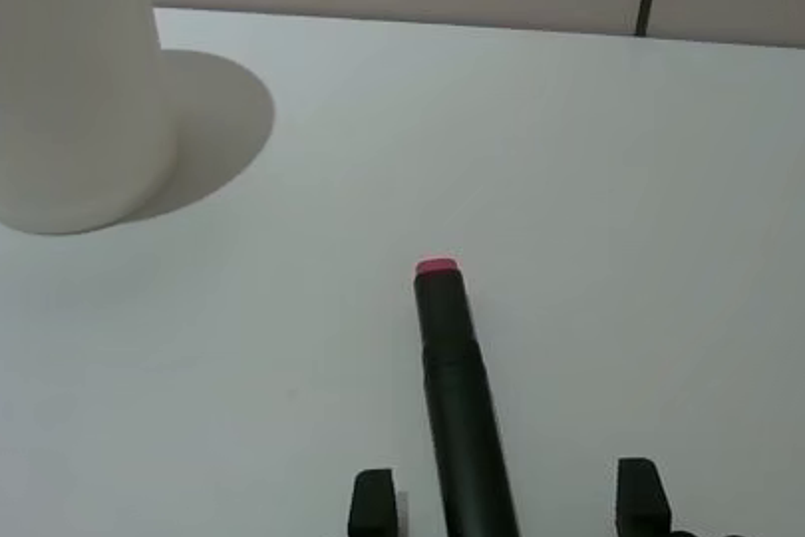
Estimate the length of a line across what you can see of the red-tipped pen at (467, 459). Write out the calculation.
Actual size ≈ 1.5 cm
Edges: (438, 465), (503, 453)
Apparent size = √((503 - 438)² + (465 - 453)²) = 66 px
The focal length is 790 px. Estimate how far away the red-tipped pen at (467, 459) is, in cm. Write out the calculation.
Depth = focal length · actual size / apparent size = 790 · 1.5 / 66 = 18.0 cm
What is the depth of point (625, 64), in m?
0.296
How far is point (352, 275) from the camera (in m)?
0.234
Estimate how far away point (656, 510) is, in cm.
15.5
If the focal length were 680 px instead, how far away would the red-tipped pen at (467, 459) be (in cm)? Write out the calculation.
Depth = focal length · actual size / apparent size = 680 · 1.5 / 66 = 15.5 cm
